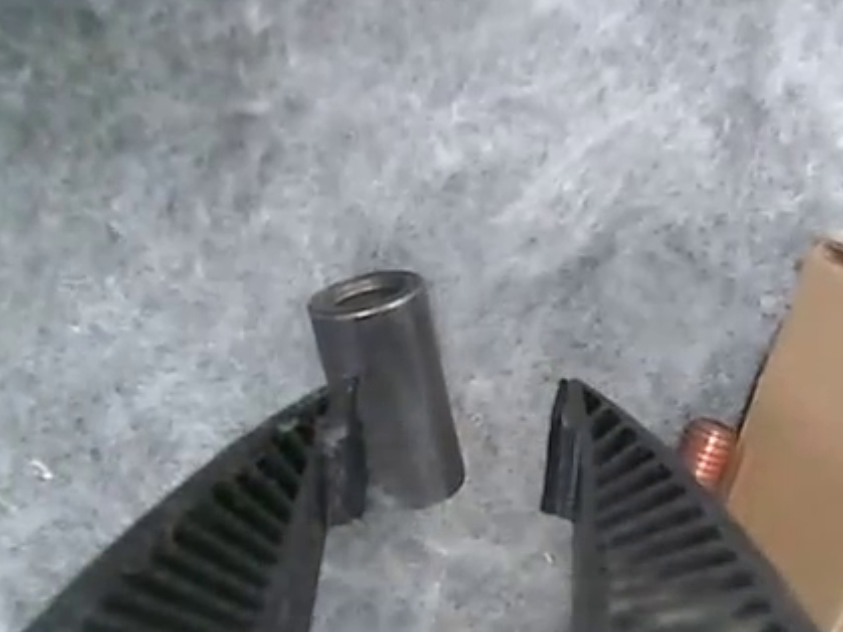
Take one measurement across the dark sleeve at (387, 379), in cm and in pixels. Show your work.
Actual size ~ 3.9 cm
Endpoints: (361, 274), (419, 506)
Size in pixels = sqrt((419 - 361)**2 + (506 - 274)**2) = 239 px
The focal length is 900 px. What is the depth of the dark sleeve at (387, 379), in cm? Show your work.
Depth = focal length * actual size / size in pixels = 900 * 3.9 / 239 = 14.7 cm
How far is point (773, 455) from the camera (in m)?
0.160
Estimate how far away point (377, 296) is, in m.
0.136
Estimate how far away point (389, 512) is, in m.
0.155
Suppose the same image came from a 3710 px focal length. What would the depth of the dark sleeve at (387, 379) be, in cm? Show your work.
Depth = focal length * actual size / size in pixels = 3710 * 3.9 / 239 = 60.5 cm
